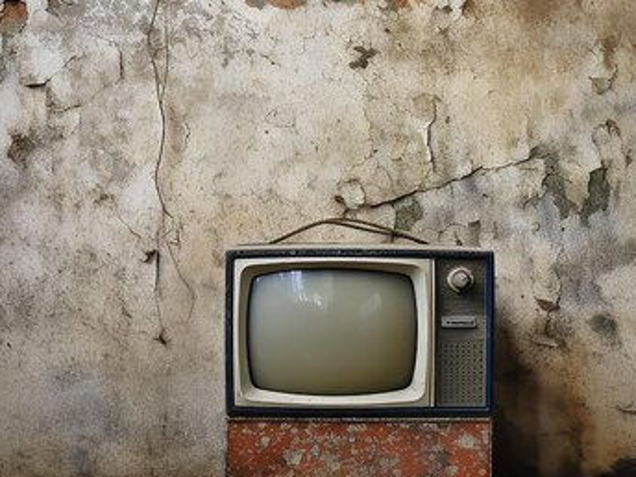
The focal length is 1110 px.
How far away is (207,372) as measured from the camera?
312 cm

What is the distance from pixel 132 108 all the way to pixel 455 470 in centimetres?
134

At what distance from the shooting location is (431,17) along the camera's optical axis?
3.14 m

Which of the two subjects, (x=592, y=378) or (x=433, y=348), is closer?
(x=433, y=348)

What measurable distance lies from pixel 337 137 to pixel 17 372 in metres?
1.11

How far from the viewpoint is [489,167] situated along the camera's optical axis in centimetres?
314

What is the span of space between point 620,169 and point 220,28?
1.20 meters

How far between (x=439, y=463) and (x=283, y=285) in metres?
0.56

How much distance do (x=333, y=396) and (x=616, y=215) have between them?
1.03 m

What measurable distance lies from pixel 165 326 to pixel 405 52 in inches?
40.5

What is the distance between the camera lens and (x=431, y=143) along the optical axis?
10.3 feet

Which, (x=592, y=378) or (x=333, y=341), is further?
(x=592, y=378)

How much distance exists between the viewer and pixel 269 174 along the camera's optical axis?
3.13 metres

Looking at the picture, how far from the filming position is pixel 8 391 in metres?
3.12

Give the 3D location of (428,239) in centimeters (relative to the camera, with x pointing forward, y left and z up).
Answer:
(313, -31, 0)

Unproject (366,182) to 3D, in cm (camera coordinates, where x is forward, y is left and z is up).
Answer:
(313, -14, 16)

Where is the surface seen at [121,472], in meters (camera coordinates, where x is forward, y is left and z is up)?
(3.11, 0.55, -0.65)

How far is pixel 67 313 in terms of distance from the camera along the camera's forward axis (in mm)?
3124

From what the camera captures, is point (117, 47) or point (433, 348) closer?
point (433, 348)

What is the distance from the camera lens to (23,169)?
312 centimetres

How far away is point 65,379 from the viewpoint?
10.2 ft
